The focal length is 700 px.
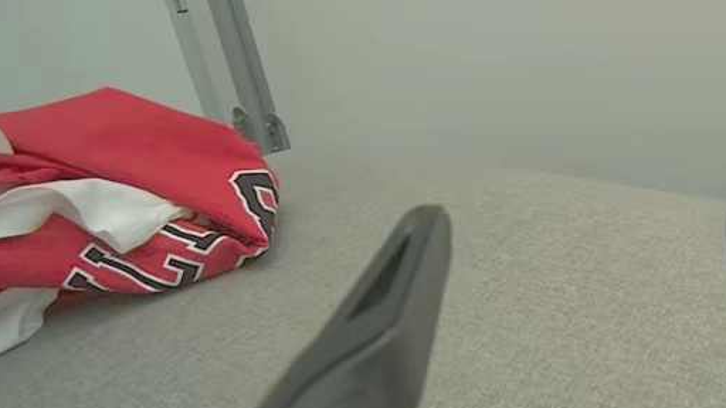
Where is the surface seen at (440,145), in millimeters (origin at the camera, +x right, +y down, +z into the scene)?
(105, -79, 966)

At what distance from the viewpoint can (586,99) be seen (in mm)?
766

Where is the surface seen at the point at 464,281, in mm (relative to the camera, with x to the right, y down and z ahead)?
(55, 43, 387)

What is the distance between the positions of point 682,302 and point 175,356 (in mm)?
259

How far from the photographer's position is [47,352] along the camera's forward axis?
442 mm

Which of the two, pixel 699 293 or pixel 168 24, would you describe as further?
pixel 168 24

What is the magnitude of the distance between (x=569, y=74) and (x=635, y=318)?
19.66 inches

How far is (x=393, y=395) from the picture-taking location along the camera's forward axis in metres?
0.089

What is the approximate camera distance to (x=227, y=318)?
41.8 cm

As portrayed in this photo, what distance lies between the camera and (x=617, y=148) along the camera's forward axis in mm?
763

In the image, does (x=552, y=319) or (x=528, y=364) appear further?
(x=552, y=319)

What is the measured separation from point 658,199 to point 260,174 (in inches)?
10.53

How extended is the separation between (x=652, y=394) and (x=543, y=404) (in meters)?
0.046

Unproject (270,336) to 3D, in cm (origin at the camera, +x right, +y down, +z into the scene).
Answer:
(-4.4, 6.8, 39.0)

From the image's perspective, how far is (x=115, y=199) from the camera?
0.450 m

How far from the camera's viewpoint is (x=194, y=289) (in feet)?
1.493

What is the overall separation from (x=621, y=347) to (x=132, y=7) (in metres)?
0.827

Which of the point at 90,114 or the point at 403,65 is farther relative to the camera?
the point at 403,65

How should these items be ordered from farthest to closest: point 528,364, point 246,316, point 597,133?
point 597,133
point 246,316
point 528,364

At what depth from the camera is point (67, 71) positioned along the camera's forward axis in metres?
0.927

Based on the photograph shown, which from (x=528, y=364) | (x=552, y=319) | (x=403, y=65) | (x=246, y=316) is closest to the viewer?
(x=528, y=364)

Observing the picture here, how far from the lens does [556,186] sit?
48.5cm

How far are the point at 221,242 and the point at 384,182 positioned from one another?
14.3 centimetres
